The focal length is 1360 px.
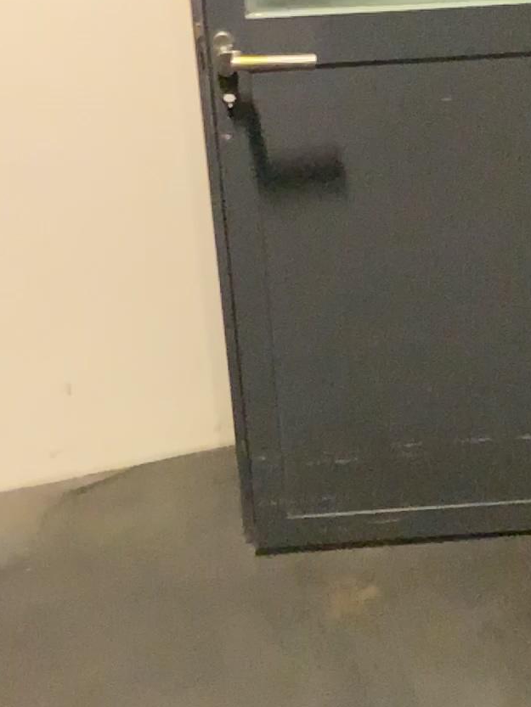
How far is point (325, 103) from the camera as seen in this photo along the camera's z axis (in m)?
2.36

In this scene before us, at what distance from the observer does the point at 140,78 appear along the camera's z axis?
2825mm

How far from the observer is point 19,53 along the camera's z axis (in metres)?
2.74

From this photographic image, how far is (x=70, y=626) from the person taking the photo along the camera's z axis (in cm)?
259

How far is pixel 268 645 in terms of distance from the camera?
8.13 feet

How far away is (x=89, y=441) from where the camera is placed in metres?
3.10

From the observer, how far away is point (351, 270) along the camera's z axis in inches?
97.6

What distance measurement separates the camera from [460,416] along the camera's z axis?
8.55 feet

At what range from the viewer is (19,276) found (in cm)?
292

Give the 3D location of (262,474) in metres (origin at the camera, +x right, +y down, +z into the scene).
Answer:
(-0.01, 0.24, 2.66)
